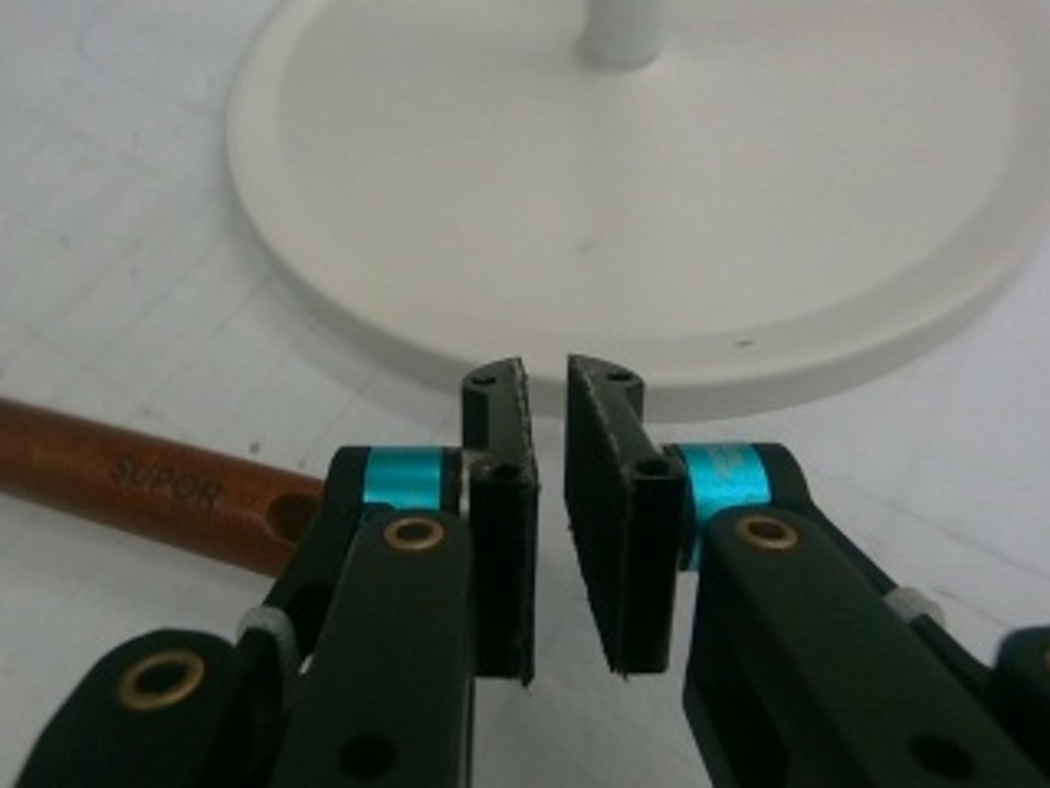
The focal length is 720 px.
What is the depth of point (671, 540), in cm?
7.3
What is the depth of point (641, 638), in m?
0.077
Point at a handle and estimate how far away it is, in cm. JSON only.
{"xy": [57, 464], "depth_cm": 12.7}
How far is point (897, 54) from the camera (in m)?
0.172
